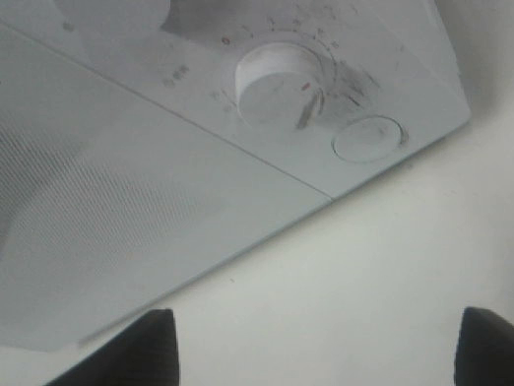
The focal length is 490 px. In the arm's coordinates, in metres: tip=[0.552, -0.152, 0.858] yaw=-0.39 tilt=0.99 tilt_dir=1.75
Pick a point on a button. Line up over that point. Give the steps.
Button: at (369, 138)
Where the gripper would land: (497, 383)
Gap right in the image: about -0.032 m
Gap up in the image: about 0.118 m
Image right, in the arm's axes = (cos(yaw), sin(yaw)) = (cos(-0.39), sin(-0.39)) = (0.925, -0.380)
Image up, in the arm's axes = (-sin(yaw), cos(yaw)) = (0.380, 0.925)
Move = gap right * image right + gap up * image up = -0.032 * (0.925, -0.380) + 0.118 * (0.380, 0.925) = (0.015, 0.121) m
Target = tip + move = (0.552, -0.152) + (0.015, 0.121) = (0.567, -0.031) m
Length of the move = sqrt(0.015^2 + 0.121^2) = 0.122 m
Lined up before moving (within 0.02 m)? 0.122 >= 0.02, so no
